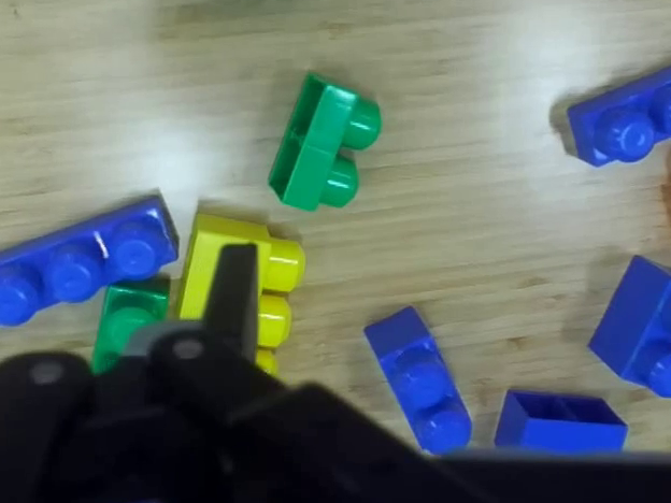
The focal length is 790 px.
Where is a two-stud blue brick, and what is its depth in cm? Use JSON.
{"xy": [633, 342], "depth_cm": 44.3}
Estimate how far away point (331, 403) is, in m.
0.096
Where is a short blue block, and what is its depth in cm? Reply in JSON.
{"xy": [400, 336], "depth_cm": 42.7}
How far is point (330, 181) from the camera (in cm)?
39.6
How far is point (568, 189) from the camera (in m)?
0.447
